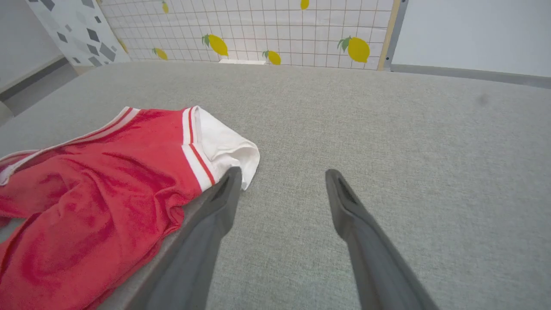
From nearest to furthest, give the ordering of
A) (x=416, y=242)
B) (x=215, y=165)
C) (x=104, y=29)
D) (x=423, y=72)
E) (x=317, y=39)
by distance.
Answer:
(x=416, y=242) → (x=215, y=165) → (x=317, y=39) → (x=423, y=72) → (x=104, y=29)

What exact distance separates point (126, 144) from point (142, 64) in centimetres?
31.9

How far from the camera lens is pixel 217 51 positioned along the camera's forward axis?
3.109 ft

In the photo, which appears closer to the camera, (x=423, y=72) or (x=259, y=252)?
(x=259, y=252)

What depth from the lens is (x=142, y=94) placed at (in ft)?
1.148

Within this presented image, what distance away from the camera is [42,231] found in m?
0.152

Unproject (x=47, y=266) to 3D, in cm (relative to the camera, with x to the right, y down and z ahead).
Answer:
(-16.4, 8.2, 14.3)

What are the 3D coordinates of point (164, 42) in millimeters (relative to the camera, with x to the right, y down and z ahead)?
(-522, -525, 987)

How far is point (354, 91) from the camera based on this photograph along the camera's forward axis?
0.304 m

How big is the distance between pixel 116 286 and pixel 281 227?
136 mm

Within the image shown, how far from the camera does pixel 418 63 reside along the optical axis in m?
0.904

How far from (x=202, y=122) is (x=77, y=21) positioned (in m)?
1.376

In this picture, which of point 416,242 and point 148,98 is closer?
point 416,242

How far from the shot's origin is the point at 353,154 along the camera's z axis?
218 mm

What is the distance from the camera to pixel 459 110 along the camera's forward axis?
258mm

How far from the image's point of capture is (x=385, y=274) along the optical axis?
0.192 ft

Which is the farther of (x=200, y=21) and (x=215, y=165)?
(x=200, y=21)

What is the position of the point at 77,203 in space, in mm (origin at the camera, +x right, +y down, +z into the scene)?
(-159, 40, 166)

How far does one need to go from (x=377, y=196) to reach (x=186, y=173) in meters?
0.170

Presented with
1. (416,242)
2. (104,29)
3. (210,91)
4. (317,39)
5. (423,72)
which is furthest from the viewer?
(104,29)

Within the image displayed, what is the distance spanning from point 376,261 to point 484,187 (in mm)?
196

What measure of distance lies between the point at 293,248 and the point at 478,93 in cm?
33.1

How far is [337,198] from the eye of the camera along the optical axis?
0.086 meters
